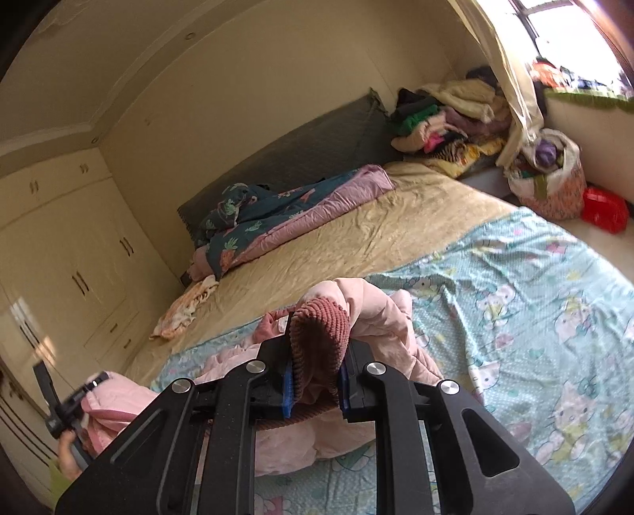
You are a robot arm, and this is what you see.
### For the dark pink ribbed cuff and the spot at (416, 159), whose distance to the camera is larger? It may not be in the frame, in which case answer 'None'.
the spot at (416, 159)

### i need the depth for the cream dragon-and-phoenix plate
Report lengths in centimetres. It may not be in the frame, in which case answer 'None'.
None

